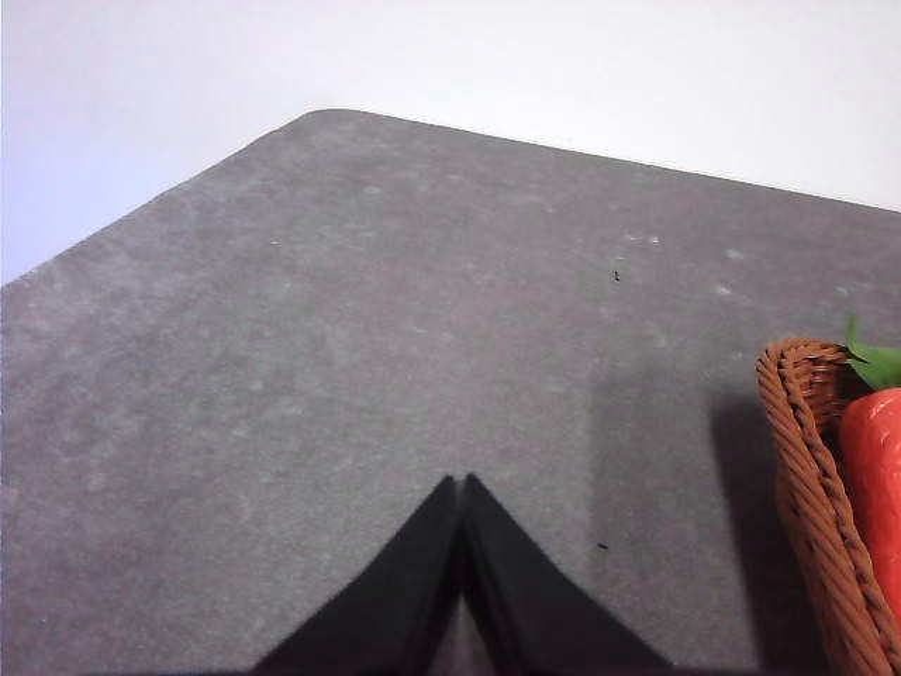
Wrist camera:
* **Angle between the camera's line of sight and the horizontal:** 34 deg
